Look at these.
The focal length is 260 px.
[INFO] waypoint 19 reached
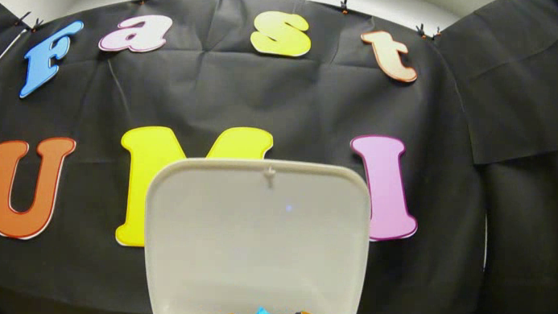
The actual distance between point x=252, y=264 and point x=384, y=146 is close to 56.1 cm.
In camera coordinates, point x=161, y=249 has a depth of 16.8 cm.
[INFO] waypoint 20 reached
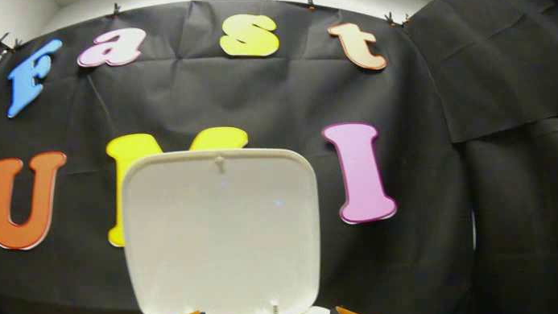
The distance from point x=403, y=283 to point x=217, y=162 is 62.0 cm.
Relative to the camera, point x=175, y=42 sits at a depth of 73.0 cm.
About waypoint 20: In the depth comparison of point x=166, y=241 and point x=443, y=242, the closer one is point x=166, y=241.
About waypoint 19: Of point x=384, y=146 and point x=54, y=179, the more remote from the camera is point x=384, y=146.
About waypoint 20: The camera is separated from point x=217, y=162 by 23.3 cm.
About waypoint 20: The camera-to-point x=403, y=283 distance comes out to 54.9 cm.
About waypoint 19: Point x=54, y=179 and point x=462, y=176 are 108.3 cm apart.
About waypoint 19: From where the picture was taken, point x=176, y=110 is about 58.0 cm away.
